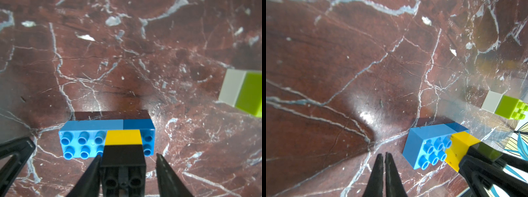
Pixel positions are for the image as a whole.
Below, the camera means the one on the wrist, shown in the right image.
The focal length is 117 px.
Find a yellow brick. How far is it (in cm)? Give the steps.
Position in the image: (459, 147)
Edge pixels: (447, 163), (469, 134)
Apparent span = sqrt((469 - 447)^2 + (163 - 134)^2) = 36 px
Physical span ≈ 4.5 cm
Depth = focal length * physical span / apparent span = 117 * 4.5 / 36 = 14.6 cm
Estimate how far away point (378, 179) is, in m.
0.067
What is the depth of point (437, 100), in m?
0.131
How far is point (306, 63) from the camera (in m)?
0.060
